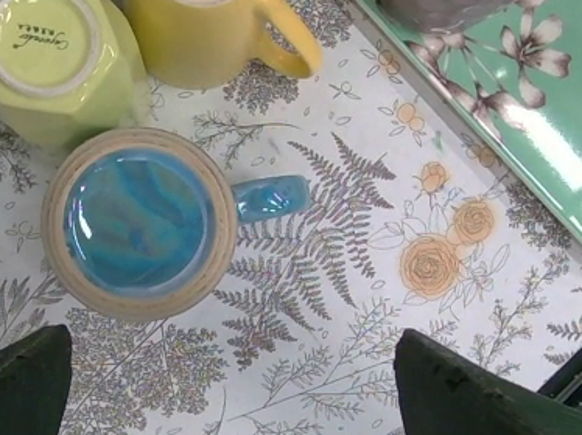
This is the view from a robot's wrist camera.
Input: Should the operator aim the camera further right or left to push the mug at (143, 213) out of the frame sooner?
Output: right
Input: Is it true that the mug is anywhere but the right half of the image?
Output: yes
